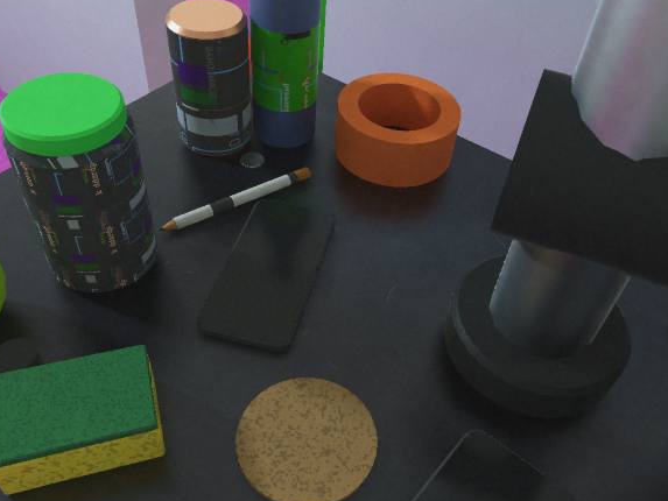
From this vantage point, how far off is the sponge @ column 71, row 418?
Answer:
Maybe 36.7 cm.
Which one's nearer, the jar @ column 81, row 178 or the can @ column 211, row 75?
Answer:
Should be the jar.
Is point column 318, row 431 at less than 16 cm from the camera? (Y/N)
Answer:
N.
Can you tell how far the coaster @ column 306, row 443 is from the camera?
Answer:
Somewhere near 40.2 cm.
